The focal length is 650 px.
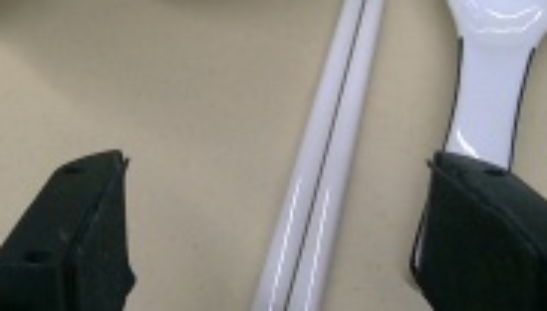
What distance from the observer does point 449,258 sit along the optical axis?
97 mm

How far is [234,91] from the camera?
22.0 cm

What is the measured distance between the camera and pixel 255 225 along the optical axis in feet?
0.631

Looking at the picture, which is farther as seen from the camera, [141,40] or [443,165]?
[141,40]

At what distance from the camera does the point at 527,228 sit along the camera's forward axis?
0.082 m

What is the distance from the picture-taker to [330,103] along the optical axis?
209 millimetres

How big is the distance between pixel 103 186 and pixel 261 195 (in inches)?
4.23

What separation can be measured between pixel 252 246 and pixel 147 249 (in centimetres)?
3.1

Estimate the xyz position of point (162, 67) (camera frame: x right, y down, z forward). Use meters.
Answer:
(-0.039, -0.031, 0.225)

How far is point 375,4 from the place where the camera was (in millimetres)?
227

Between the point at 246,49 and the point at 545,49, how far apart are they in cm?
9.7

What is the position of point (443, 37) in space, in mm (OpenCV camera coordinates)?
(57, -40, 227)

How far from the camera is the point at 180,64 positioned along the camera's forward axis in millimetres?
226

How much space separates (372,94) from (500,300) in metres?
0.136

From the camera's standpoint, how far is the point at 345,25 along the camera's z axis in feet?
0.734

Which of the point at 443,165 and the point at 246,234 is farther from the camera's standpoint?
the point at 246,234

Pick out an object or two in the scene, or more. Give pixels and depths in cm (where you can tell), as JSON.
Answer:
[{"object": "chopsticks", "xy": [318, 225]}, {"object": "spoon", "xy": [497, 13], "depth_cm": 21.2}]

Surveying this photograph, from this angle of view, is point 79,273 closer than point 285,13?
Yes
